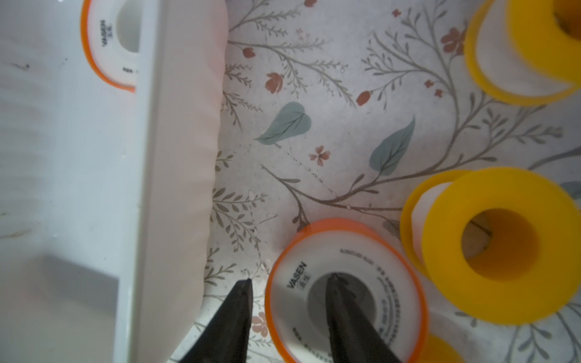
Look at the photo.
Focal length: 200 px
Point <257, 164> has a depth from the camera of 0.125 metres.
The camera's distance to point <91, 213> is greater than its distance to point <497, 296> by 0.067 metres.
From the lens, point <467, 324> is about 0.105 metres away.
